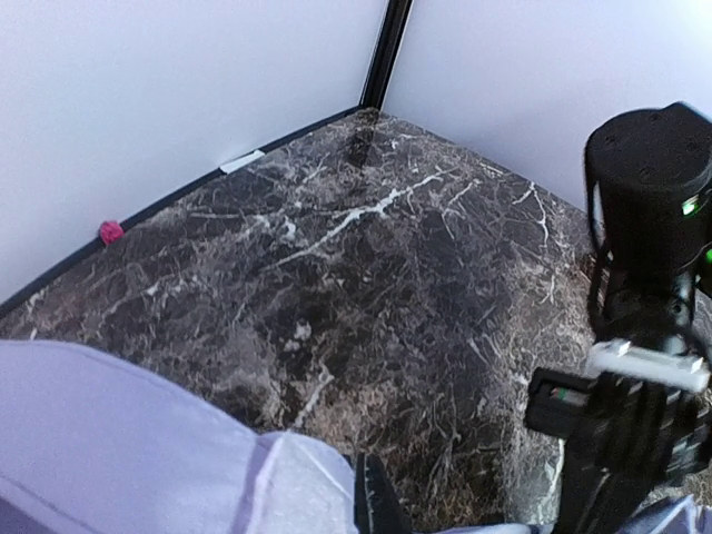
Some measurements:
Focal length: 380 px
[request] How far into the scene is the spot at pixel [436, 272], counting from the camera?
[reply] Roughly 0.326 m.
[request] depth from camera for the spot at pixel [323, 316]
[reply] Roughly 0.265 m.
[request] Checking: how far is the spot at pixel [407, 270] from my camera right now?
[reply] Roughly 0.319 m.
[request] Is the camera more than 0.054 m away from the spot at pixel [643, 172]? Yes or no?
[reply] Yes.
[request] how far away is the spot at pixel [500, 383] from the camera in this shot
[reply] Roughly 0.253 m.
